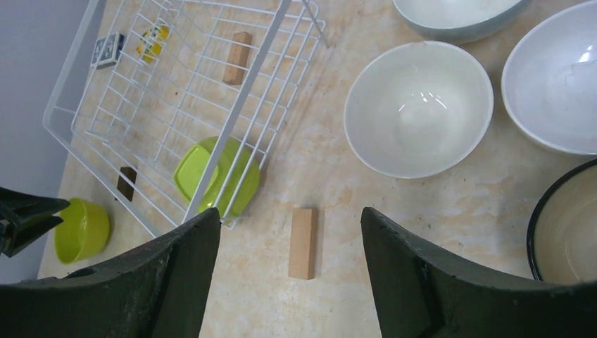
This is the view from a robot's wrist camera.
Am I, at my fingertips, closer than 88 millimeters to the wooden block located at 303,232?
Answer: no
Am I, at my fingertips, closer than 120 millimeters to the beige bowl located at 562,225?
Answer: no
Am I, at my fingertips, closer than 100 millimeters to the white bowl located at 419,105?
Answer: no
